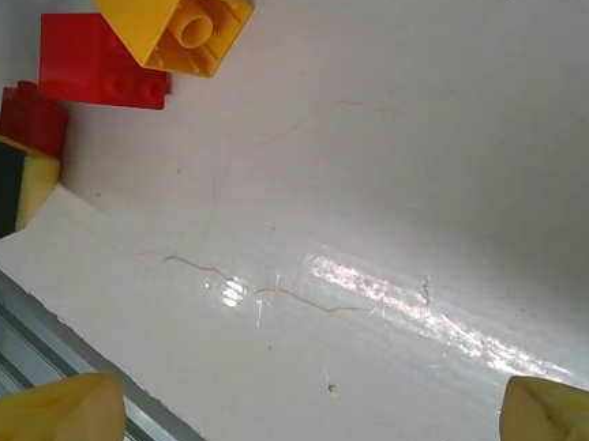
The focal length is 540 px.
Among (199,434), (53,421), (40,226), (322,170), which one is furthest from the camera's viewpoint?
(40,226)

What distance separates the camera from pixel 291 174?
0.18m

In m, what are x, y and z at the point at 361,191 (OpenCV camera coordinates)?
(0.021, -0.009, 0.164)

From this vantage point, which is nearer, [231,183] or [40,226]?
[231,183]

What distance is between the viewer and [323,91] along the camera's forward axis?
16.9 centimetres

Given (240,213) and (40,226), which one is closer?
(240,213)

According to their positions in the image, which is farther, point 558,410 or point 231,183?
point 231,183

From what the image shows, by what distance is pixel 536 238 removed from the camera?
0.14 metres

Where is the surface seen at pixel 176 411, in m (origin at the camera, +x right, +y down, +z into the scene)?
(-0.049, 0.080, 0.227)

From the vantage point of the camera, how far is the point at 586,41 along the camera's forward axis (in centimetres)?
12.4

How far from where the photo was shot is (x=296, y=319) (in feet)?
0.60

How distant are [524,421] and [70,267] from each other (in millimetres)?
234

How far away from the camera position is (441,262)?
0.495ft

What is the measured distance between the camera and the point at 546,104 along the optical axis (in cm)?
13.1

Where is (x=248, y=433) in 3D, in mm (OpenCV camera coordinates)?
(-17, 80, 202)

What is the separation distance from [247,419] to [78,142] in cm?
14.8

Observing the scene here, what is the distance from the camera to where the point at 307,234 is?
0.18 m

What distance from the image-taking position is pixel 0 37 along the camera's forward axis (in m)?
0.29

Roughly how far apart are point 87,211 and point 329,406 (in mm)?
146

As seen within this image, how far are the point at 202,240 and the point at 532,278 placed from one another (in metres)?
0.12

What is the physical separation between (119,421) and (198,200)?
121mm

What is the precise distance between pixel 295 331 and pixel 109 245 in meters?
0.11

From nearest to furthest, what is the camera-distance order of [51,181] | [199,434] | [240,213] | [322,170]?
[322,170] < [240,213] < [199,434] < [51,181]
